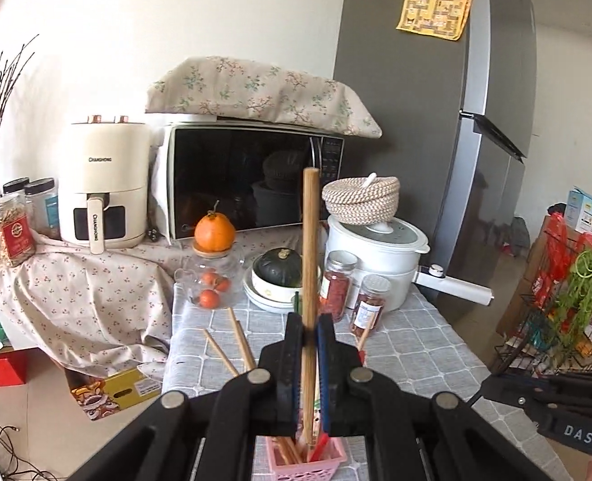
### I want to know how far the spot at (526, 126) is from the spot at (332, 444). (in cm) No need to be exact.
136

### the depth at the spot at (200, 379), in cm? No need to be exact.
38

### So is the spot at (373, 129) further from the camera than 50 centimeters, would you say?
Yes.

